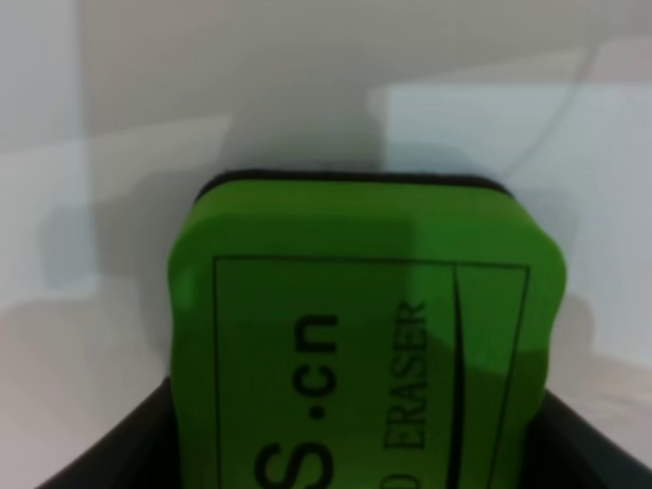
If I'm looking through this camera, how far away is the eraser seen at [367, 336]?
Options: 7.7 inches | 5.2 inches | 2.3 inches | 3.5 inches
3.5 inches
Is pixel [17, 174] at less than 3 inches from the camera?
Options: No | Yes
No
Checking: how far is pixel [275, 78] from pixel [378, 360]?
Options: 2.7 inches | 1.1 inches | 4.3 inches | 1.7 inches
1.7 inches
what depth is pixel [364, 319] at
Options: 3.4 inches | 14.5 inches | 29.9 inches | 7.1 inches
3.4 inches
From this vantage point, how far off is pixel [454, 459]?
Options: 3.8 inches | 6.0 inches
3.8 inches
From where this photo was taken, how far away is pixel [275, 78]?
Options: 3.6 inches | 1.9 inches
3.6 inches
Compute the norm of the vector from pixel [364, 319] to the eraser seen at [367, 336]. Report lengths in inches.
0.1 inches
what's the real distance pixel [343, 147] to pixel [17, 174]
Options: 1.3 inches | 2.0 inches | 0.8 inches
2.0 inches
